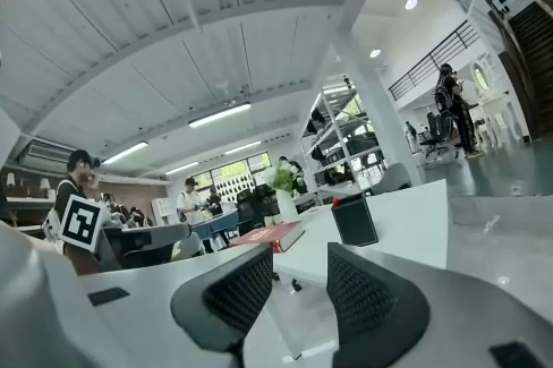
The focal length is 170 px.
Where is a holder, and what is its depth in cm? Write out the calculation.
Location: (355, 220)
Endpoints: (336, 227), (371, 216)
Size in the image = sqrt((371 - 336)**2 + (227 - 216)**2) = 37 px
True size ~ 8.7 cm
Depth = focal length * true size / size in the image = 170 * 8.7 / 37 = 40.0 cm
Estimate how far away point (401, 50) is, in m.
5.950
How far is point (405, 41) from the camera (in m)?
5.597
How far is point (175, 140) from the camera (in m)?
3.691
